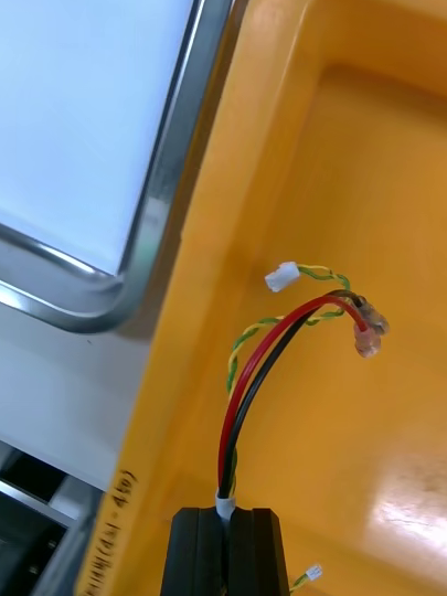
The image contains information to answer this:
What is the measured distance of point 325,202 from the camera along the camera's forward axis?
19.0cm

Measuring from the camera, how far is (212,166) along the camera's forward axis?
0.441 feet

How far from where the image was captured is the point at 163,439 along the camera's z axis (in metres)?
0.17

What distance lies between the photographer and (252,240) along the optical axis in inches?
7.80

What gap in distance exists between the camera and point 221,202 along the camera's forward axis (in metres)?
0.14

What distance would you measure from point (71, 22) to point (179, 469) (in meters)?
0.23

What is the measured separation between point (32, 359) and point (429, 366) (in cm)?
21.8

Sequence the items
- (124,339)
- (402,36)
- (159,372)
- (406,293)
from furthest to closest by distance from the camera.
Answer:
(124,339) → (406,293) → (159,372) → (402,36)

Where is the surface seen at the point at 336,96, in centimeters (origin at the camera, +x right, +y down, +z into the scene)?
(4.6, -8.2, 17.8)

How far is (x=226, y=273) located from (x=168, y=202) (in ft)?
0.16

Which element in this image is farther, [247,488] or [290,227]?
[247,488]

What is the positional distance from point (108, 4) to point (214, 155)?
10.8 centimetres

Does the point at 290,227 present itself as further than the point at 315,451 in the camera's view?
No

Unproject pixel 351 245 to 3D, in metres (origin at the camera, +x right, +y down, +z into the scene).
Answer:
(0.057, -0.023, 0.193)

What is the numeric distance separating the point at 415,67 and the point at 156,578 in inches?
10.83

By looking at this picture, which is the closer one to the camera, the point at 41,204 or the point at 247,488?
the point at 41,204

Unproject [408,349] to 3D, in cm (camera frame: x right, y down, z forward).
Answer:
(8.6, 2.4, 19.9)

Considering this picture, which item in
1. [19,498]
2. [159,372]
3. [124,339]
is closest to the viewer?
[159,372]

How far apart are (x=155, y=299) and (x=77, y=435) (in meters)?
0.11

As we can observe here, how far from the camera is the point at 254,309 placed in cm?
21.2

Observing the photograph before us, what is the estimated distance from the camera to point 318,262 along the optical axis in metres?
0.20

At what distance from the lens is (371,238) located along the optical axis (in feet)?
0.62

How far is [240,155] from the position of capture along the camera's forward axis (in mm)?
132
